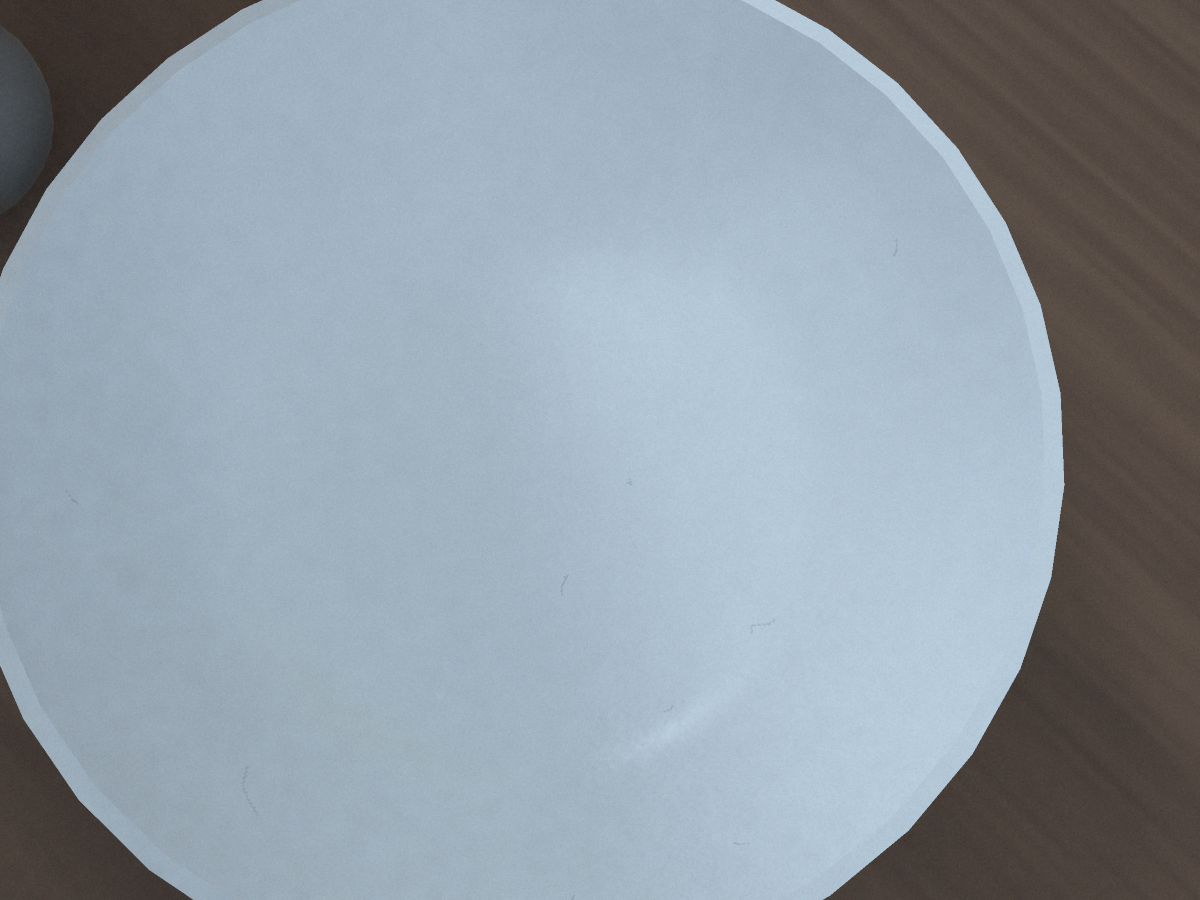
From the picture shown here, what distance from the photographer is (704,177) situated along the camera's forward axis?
12.22 inches

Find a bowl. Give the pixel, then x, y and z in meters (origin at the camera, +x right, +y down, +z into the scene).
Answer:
(518, 456), at (-0.014, 0.001, 0.306)

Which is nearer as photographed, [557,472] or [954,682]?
[954,682]

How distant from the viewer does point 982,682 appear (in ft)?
0.857

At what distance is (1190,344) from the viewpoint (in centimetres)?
31.7

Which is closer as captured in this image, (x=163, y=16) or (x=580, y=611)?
(x=580, y=611)

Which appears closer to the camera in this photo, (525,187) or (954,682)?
(954,682)

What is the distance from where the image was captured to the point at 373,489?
304 mm

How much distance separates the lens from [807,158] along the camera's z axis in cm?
30.2

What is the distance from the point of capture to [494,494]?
0.998 ft

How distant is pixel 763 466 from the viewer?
306 mm

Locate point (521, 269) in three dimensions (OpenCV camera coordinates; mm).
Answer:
(-14, -33, 316)

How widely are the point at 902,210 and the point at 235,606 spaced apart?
131 millimetres

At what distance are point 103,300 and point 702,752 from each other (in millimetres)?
125

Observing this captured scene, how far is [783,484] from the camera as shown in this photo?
305 mm

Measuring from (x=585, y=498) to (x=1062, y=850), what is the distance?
3.93 inches

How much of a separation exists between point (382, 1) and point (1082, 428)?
5.68 inches

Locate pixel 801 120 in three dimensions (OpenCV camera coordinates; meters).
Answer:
(0.035, -0.057, 0.299)
